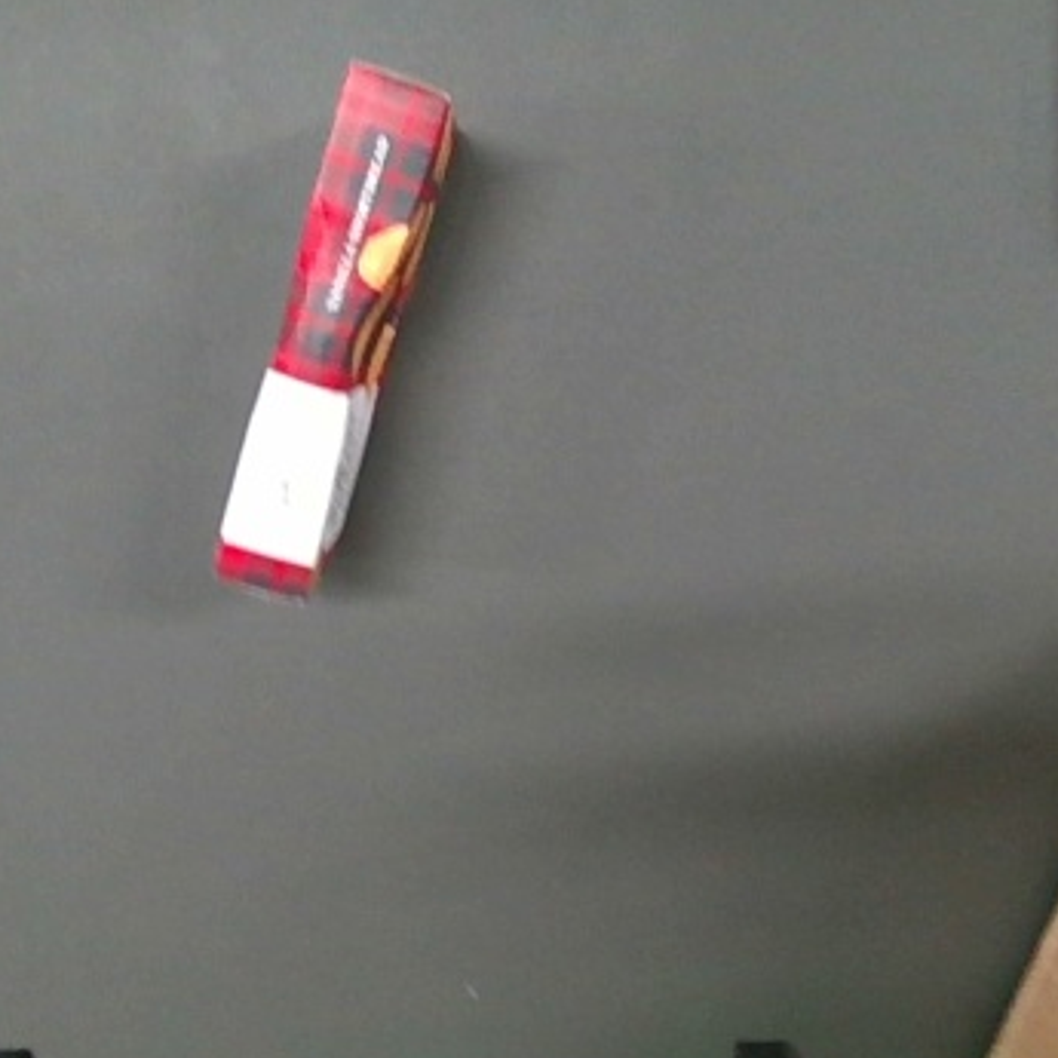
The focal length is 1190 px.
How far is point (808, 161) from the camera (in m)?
0.545
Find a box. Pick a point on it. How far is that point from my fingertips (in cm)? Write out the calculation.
Where the fingertips would meet: pixel (377, 1053), depth ≈ 16.3 cm
Box: pixel (391, 136), depth ≈ 45.7 cm
Ahead = object depth - fingertip depth = 45.7 - 16.3 = 29.4 cm
Right of the fingertips ≈ -1.7 cm
Down from the fingertips ≈ -25.9 cm
Straight-line distance = √(ahead² + right² + down²) = √(29.4² + (-1.7)² + (-25.9)²) = 39.2 cm
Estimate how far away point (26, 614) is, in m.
0.613
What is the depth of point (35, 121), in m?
0.541
